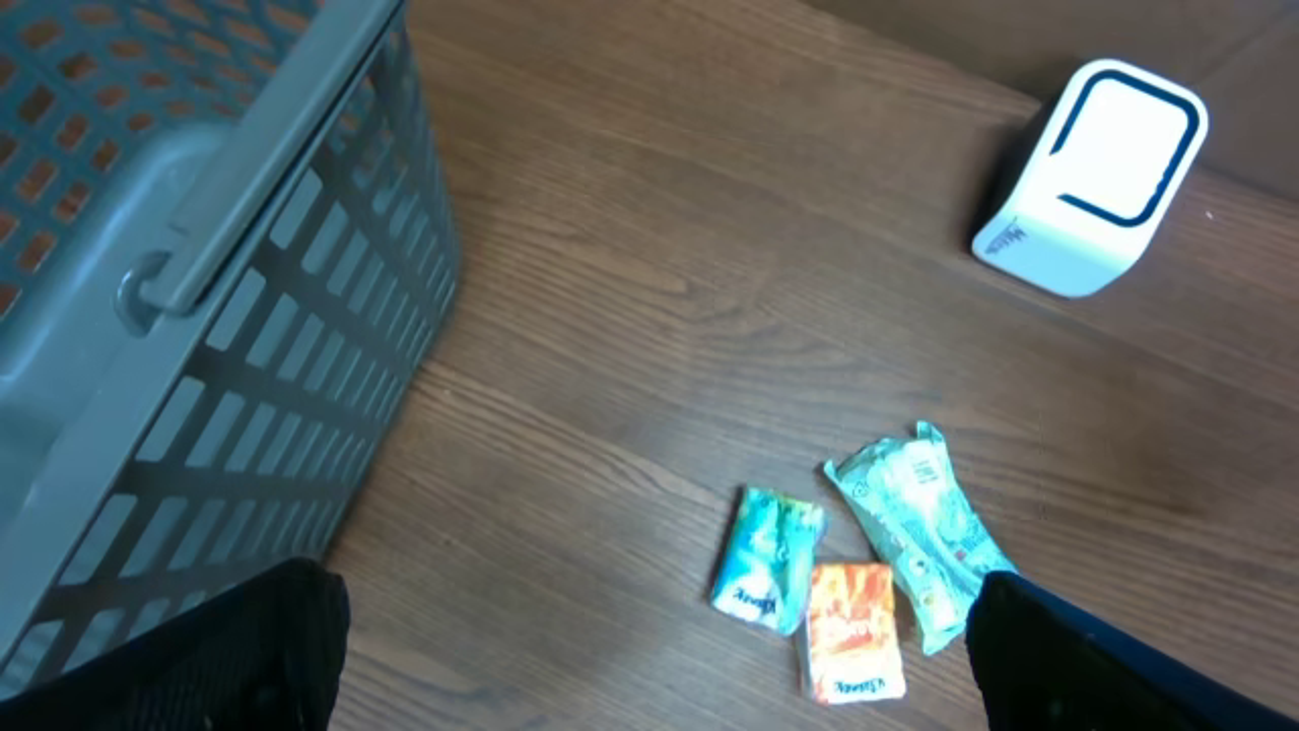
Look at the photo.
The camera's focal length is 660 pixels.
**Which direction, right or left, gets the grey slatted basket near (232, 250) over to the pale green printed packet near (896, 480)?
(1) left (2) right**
2

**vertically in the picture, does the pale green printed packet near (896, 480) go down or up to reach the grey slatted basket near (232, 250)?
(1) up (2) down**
1

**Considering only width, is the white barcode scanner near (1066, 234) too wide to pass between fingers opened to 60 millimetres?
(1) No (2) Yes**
2

